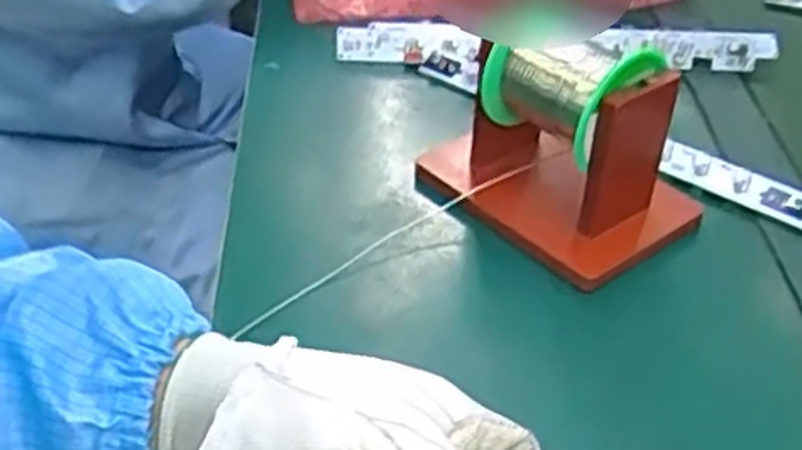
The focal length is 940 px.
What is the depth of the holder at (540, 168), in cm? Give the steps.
Edges: (415, 179), (668, 136)
Real size ≈ 14.0 cm
Apparent size = √((668 - 415)² + (179 - 136)²) = 257 px
Depth = focal length · real size / apparent size = 940 · 14.0 / 257 = 51.2 cm
